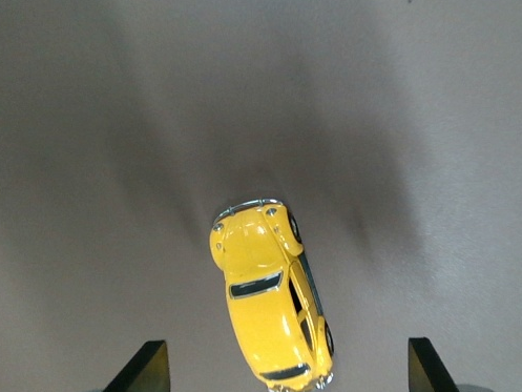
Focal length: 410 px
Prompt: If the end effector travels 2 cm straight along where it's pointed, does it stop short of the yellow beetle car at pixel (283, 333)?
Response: Yes.

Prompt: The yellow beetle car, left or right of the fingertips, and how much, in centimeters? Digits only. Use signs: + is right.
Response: -0.6

